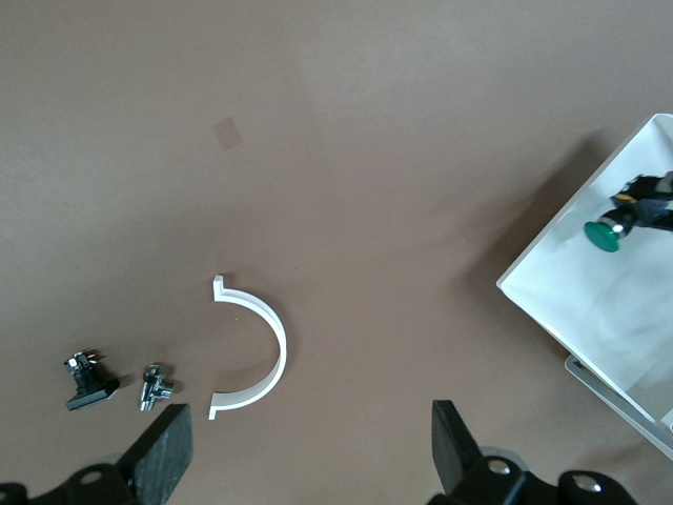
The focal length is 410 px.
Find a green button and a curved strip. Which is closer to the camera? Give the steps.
Green button: at (604, 237), depth ≈ 43.7 cm
Curved strip: at (223, 400), depth ≈ 53.2 cm
Depths: 43.7 < 53.2
Closer to the camera: green button
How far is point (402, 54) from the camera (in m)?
0.449
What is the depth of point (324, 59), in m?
0.440
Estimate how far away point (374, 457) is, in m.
0.602
